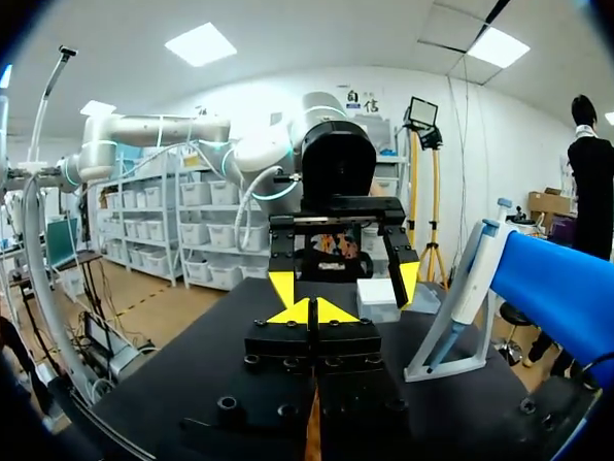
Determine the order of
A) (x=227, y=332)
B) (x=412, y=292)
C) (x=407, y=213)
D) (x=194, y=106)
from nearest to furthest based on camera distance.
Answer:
(x=412, y=292), (x=227, y=332), (x=407, y=213), (x=194, y=106)

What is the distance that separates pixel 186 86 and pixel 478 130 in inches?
153.42

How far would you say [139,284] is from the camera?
7.063ft

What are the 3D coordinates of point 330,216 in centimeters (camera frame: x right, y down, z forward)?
(2.2, -1.4, 20.7)

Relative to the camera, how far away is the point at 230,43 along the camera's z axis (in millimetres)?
1472

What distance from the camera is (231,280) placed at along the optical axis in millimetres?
2047

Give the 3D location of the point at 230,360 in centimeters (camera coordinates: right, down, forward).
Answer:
(-14.7, 24.8, 34.3)

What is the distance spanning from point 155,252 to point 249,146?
2.874 meters

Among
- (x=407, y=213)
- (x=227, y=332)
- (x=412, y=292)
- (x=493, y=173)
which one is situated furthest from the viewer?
(x=493, y=173)

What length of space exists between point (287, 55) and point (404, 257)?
101.23 inches

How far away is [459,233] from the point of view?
2.060m

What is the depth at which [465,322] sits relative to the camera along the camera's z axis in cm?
17.7

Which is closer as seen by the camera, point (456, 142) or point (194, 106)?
point (456, 142)

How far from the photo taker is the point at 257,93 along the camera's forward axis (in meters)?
2.255

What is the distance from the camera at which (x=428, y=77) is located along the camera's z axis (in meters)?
1.847

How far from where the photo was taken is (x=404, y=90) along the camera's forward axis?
1.944 metres

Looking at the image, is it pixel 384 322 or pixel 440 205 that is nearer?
pixel 384 322

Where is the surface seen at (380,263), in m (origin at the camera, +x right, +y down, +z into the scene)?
(0.719, 0.327, 2.033)

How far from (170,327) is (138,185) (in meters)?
2.295

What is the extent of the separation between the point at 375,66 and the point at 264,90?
1.392m

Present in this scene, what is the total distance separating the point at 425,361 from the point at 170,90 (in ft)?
12.055

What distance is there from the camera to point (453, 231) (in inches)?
81.90

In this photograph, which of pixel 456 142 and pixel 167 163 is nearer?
pixel 456 142
